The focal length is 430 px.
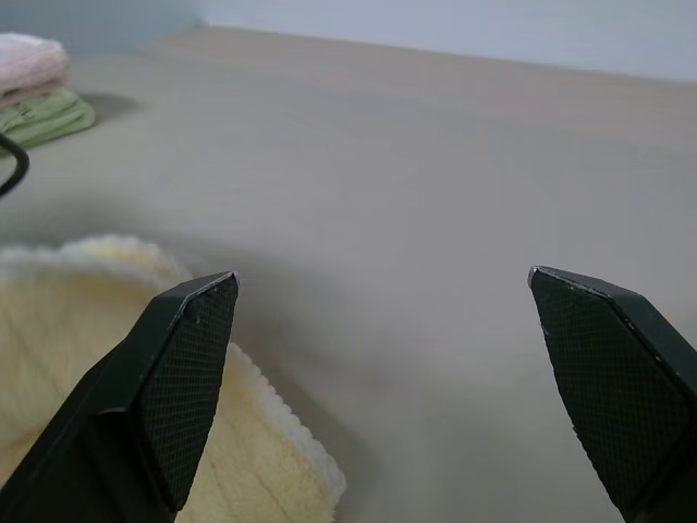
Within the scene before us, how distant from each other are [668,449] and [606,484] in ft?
0.051

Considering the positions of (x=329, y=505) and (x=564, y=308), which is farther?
(x=329, y=505)

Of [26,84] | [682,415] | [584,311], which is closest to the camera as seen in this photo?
[682,415]

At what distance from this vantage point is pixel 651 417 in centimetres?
6.4

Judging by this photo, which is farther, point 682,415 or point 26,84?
point 26,84

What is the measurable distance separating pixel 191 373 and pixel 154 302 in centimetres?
1.5

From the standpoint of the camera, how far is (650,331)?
0.225 feet

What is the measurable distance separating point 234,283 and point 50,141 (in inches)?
19.59

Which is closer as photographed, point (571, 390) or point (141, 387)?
point (141, 387)

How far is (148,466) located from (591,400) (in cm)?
7.5

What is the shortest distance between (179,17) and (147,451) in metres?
0.985

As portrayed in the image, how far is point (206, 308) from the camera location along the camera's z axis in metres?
0.084

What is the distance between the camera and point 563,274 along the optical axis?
9.5 cm

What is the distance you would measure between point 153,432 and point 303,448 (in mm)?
113

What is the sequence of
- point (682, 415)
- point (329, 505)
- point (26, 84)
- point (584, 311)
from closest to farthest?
point (682, 415)
point (584, 311)
point (329, 505)
point (26, 84)

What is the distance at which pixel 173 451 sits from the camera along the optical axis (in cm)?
6.8

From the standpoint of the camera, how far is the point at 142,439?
0.060 metres

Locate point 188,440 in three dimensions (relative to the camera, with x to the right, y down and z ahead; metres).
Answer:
(-0.026, 0.031, 0.073)

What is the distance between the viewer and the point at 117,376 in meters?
0.062

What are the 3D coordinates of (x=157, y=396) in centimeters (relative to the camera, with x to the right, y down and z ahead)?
(-2.7, 2.0, 6.3)

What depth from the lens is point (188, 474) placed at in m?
0.073

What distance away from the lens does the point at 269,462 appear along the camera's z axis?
0.521ft

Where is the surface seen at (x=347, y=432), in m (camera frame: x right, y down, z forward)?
(0.003, 0.071, 0.177)
